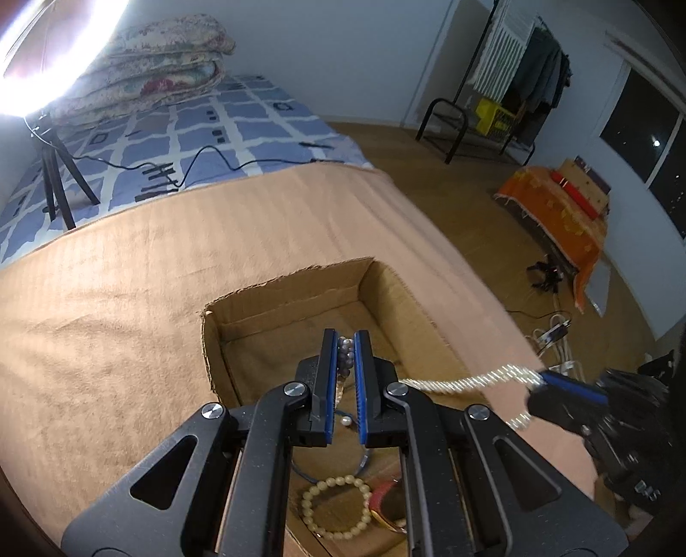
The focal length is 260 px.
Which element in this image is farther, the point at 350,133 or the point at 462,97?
the point at 462,97

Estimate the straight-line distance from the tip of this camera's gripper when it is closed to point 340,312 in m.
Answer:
0.14

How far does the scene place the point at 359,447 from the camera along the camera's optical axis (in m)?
0.19

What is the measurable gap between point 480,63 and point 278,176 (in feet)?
5.48

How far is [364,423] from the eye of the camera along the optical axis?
67 millimetres

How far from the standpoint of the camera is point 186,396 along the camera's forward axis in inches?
7.20

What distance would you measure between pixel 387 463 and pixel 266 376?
5.21 inches

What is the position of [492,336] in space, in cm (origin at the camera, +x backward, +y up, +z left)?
(-30.7, -8.9, -20.1)

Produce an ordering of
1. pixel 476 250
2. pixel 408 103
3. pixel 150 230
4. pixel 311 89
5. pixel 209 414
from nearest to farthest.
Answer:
pixel 209 414
pixel 150 230
pixel 476 250
pixel 311 89
pixel 408 103

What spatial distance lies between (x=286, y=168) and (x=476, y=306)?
15.48 inches

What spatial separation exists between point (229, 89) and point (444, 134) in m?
1.86

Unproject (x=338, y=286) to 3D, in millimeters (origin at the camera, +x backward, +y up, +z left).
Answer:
(-259, -16, 5)

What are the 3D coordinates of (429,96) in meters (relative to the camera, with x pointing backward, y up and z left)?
(-1.689, 1.381, -0.687)

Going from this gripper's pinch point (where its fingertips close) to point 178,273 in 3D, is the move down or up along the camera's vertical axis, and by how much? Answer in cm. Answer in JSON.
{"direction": "up", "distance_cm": 3.1}

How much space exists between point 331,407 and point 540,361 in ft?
1.30

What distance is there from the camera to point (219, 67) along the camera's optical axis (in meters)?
0.62

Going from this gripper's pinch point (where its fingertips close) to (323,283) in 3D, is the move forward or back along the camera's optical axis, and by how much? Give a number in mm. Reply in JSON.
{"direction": "forward", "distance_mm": 112}

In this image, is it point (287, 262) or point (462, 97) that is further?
point (462, 97)

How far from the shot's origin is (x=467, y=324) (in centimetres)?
30.9

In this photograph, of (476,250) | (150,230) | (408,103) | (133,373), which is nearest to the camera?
(133,373)

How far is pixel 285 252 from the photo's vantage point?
1.026 ft

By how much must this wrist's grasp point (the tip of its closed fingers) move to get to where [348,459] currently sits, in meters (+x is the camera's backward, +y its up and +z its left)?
(-0.050, -0.123, -0.005)

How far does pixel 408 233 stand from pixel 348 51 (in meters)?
1.47

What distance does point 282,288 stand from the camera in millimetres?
218

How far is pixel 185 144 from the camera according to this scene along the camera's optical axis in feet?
1.51

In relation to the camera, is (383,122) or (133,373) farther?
(383,122)

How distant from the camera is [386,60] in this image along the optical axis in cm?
131.1
